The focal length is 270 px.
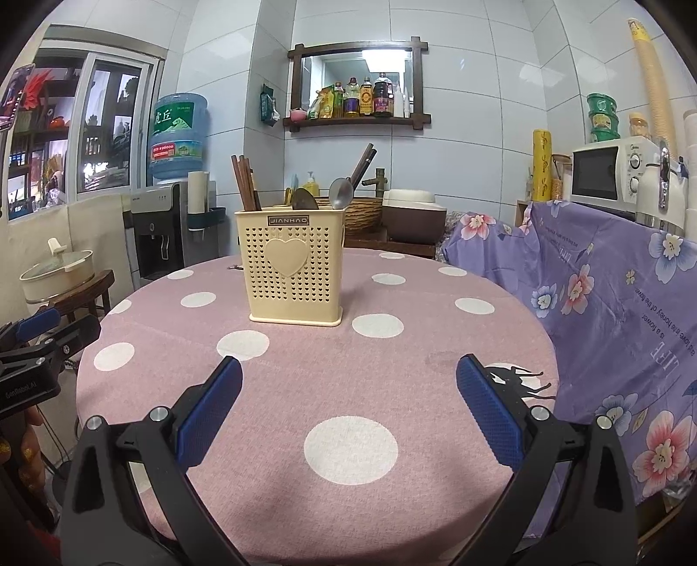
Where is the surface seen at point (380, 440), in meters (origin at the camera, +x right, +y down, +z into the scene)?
(0.024, 0.125, 0.183)

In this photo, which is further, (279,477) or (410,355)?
(410,355)

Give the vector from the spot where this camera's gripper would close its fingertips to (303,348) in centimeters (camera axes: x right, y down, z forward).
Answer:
(-5.5, 4.3, 17.8)

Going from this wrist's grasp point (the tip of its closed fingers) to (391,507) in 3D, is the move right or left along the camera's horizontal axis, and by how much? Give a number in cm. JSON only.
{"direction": "right", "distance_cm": 2.6}

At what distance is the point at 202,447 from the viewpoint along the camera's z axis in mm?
65

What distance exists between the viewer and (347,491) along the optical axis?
13.9 cm

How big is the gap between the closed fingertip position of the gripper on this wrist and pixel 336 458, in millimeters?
102

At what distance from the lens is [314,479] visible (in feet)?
0.48

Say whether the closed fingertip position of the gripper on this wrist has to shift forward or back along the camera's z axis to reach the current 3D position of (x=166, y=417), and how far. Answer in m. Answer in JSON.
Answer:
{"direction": "back", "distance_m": 0.070}

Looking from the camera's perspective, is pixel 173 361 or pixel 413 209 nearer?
pixel 173 361

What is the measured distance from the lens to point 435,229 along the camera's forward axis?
0.89m

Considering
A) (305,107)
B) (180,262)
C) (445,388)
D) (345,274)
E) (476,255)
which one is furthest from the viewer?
(305,107)

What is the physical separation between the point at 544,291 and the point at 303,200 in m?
0.92

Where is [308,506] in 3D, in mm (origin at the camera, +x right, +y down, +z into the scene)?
(-26, 144, 125)

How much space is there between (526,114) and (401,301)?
1.39 m

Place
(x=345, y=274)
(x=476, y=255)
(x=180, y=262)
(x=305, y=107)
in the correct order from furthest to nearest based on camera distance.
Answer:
1. (x=305, y=107)
2. (x=180, y=262)
3. (x=476, y=255)
4. (x=345, y=274)

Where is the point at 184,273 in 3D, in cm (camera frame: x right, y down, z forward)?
(-40.3, -1.9, 56.8)

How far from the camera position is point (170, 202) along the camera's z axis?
2.696 feet

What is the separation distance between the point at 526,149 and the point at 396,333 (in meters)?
1.38

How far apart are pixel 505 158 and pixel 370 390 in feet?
4.59

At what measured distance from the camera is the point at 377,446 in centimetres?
17.7

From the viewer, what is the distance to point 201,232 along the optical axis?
956 mm

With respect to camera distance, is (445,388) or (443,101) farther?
(443,101)

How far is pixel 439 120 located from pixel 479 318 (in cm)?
118.7

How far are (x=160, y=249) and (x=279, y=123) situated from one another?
0.89 meters

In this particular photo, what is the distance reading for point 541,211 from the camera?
0.91 meters

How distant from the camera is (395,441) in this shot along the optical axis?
182 mm
